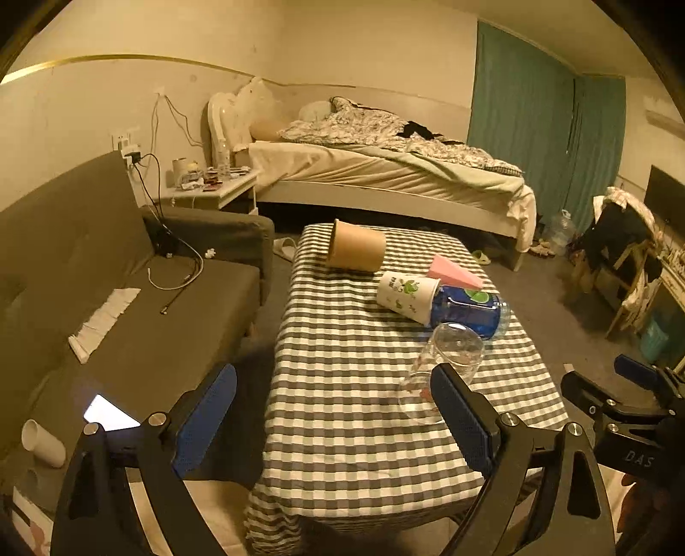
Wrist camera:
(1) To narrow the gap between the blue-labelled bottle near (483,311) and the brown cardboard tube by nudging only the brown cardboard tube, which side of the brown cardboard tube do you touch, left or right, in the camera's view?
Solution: left
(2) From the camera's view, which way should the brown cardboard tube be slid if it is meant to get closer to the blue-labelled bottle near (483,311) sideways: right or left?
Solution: right
